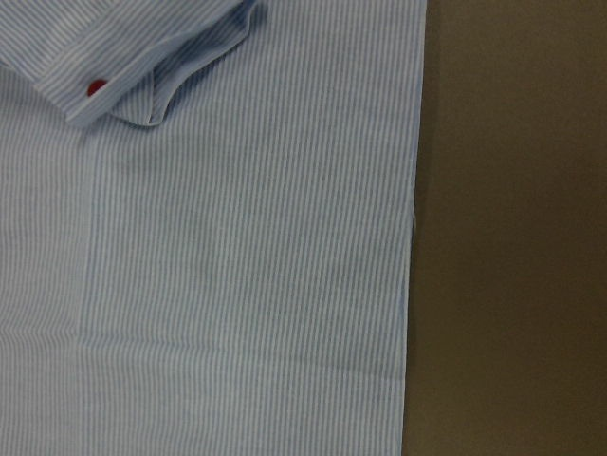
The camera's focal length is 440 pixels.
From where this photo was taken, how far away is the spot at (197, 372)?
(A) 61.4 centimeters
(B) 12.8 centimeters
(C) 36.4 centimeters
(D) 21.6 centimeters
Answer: (D) 21.6 centimeters
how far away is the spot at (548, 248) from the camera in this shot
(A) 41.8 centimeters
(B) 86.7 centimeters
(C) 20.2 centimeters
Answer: (C) 20.2 centimeters
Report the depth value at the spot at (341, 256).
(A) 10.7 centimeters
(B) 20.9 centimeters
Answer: (B) 20.9 centimeters
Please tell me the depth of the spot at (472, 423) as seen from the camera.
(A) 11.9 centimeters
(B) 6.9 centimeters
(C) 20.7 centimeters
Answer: (C) 20.7 centimeters
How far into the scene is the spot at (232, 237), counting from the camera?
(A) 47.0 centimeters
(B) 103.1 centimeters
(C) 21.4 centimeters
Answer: (C) 21.4 centimeters
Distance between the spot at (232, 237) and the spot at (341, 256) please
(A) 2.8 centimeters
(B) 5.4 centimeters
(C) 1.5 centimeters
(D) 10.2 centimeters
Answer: (B) 5.4 centimeters
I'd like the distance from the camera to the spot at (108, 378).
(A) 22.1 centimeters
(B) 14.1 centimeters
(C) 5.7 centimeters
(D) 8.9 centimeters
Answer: (A) 22.1 centimeters
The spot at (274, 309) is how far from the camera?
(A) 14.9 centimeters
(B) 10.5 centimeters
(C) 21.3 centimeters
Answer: (C) 21.3 centimeters
